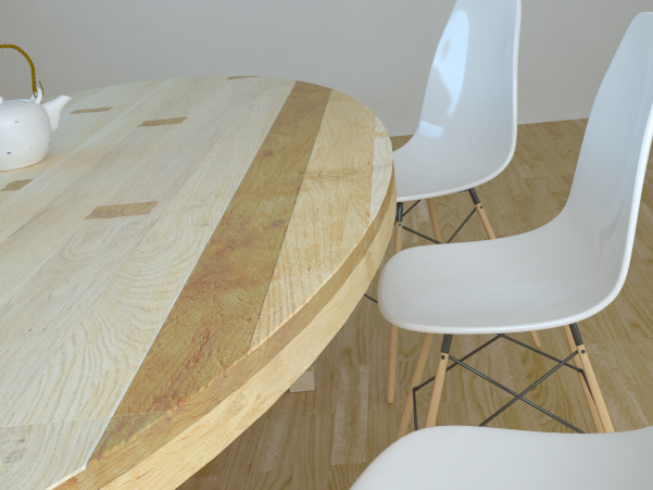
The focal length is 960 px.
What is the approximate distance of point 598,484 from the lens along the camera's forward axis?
1.07 meters

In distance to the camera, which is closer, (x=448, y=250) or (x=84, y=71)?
(x=448, y=250)

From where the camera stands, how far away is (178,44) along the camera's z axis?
482 cm

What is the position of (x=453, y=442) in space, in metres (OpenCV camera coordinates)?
(0.15, 0.24, 1.17)

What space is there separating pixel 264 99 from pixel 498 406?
0.87m

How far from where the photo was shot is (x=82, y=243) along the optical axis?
1.26 m

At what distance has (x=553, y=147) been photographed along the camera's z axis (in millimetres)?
4331

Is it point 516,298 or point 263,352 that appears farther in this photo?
point 516,298

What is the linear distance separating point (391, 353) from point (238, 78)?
2.63 ft

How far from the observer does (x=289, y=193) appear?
4.49ft

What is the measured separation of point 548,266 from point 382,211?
1.80 ft

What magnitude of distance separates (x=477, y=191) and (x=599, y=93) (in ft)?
6.93

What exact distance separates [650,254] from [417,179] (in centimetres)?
96

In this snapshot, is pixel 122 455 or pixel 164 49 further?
pixel 164 49

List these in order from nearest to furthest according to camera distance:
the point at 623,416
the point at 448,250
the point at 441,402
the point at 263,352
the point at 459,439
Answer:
the point at 263,352
the point at 459,439
the point at 448,250
the point at 623,416
the point at 441,402

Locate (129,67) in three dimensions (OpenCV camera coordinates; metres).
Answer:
(-0.98, -0.89, 4.88)

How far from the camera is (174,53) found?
4841 millimetres

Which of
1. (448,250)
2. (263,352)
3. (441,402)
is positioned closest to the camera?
(263,352)

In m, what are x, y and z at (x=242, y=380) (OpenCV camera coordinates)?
(-0.07, 0.12, 0.87)

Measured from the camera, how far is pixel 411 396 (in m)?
1.91

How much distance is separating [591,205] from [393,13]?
3.19m

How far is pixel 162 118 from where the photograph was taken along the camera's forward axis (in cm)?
203

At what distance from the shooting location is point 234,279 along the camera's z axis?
3.49ft
